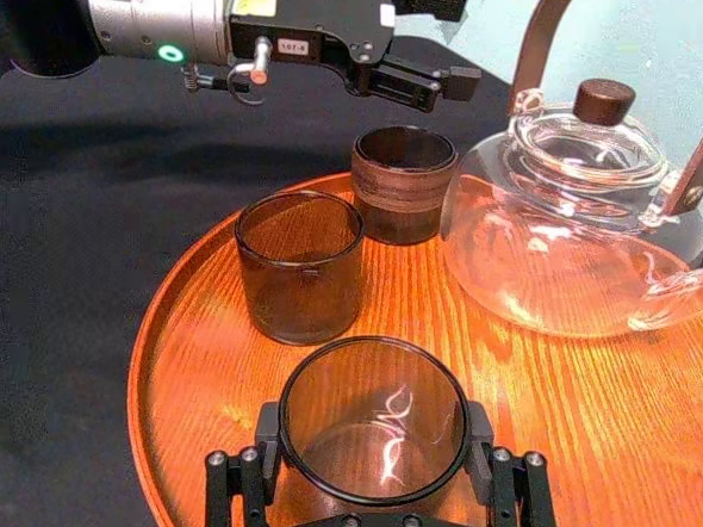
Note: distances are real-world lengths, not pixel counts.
pixel <686, 435> / pixel <697, 32> distance ... 0.34 m
pixel <249, 132> distance from viewpoint ... 0.47 m
measured depth of pixel <277, 354> ... 0.25 m
farther from viewpoint pixel <697, 32> vs pixel <615, 148> ... Pixel <697, 32>
farther one between pixel <358, 378> and pixel <598, 413> ... Pixel <598, 413>
